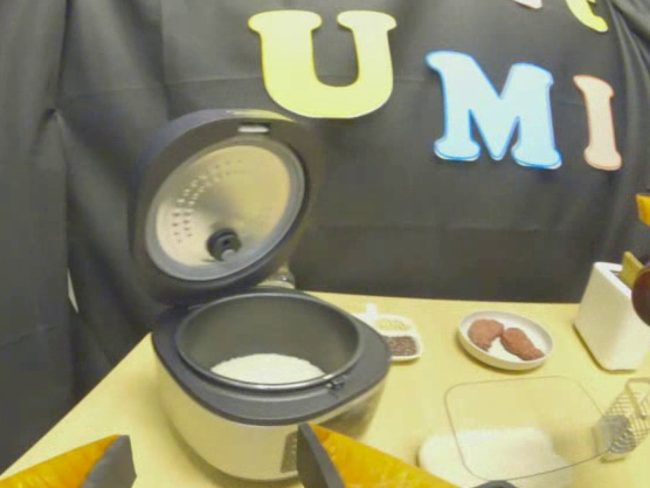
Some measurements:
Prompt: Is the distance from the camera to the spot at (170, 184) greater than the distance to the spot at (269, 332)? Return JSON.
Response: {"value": false}

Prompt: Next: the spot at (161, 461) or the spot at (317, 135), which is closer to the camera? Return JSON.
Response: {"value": "spot at (161, 461)"}

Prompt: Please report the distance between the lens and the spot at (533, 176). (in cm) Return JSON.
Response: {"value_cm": 89.4}

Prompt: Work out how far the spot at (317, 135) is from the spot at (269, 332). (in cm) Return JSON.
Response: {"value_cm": 56.7}

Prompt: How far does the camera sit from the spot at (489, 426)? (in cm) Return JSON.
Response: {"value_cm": 48.3}

